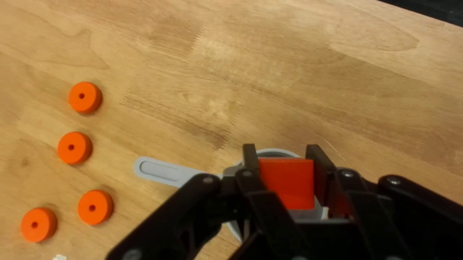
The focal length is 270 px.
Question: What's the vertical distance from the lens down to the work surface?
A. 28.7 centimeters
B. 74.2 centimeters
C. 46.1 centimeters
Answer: A.

